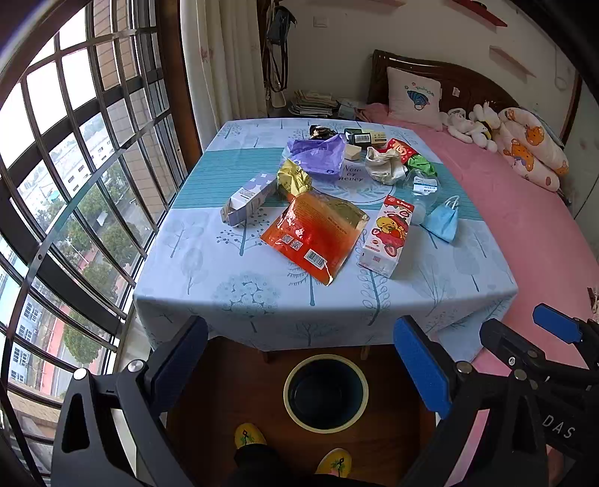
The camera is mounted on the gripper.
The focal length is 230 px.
- Grasp planning: width of the orange bag near (315,236)? Use a full sentence.
- The estimated width of the orange bag near (315,236) is 0.11 m.
- Please tell me the depth of the strawberry carton as seen from the camera. Use a full sentence.
- As far as I can tell, the strawberry carton is 0.29 m from the camera.
- What's farther from the viewpoint: the purple bag near (318,154) or the table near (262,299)? Use a full sentence.
- For the purple bag near (318,154) versus the table, the deeper object is the purple bag.
- Out of the blue mask and the bin, which is closer in? Use a full sentence.
- Checking the blue mask against the bin, the one with less depth is the blue mask.
- Which one is less deep in the scene, the purple box or the crumpled beige bag near (385,164)? Use a full sentence.
- From the camera's viewpoint, the closer of the purple box and the crumpled beige bag near (385,164) is the purple box.
